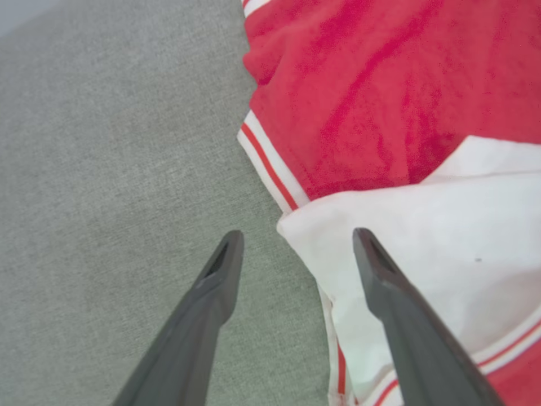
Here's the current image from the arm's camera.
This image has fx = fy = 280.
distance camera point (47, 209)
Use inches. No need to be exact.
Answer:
~7 inches
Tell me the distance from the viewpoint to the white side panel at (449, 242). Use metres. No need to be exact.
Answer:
~0.12 metres
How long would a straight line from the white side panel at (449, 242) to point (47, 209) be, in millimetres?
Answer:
~224 millimetres
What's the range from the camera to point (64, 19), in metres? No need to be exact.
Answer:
~0.20 metres
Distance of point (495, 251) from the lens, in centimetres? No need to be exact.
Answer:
~11 centimetres
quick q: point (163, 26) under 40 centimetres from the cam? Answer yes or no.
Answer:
yes
